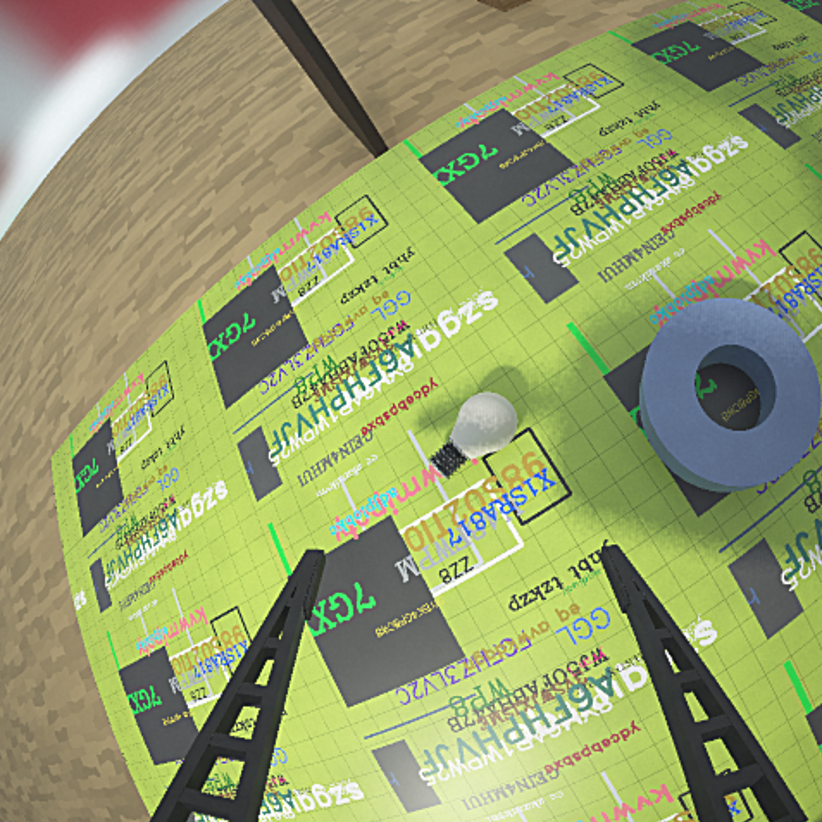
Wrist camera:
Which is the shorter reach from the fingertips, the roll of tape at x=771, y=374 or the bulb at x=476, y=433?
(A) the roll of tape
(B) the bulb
(B)
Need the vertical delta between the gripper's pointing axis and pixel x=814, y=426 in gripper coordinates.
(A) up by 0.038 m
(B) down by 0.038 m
(A)
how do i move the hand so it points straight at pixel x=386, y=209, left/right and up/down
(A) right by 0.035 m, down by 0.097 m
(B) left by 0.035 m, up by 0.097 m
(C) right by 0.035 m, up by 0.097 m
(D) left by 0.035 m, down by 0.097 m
(B)
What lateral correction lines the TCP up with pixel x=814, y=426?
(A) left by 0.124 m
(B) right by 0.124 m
(B)
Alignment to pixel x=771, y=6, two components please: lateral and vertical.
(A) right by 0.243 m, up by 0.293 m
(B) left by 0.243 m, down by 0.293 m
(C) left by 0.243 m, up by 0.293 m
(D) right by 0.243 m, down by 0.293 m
(A)
